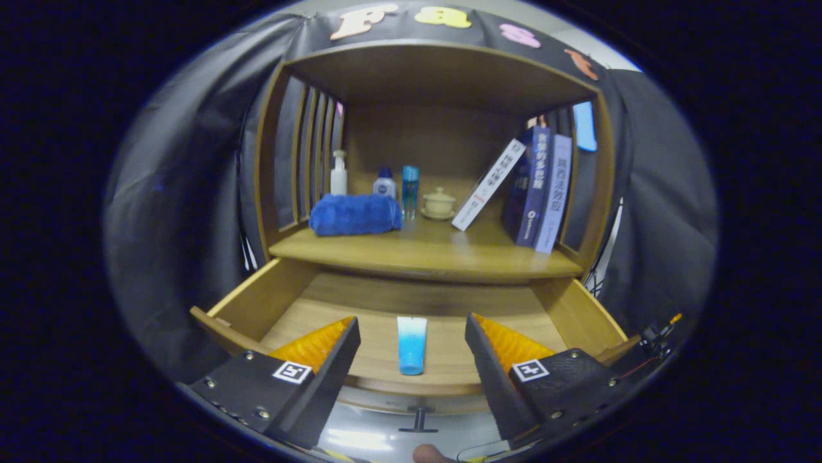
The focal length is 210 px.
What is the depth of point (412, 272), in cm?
29.7
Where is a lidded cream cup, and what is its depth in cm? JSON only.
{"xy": [439, 202], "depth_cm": 51.2}
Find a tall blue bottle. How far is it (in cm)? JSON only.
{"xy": [410, 190], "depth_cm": 52.4}
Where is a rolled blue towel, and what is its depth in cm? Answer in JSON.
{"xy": [354, 214], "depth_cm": 37.2}
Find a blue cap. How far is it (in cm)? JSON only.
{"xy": [385, 172], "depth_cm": 53.5}
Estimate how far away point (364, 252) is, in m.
0.32
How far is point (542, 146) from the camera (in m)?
0.31
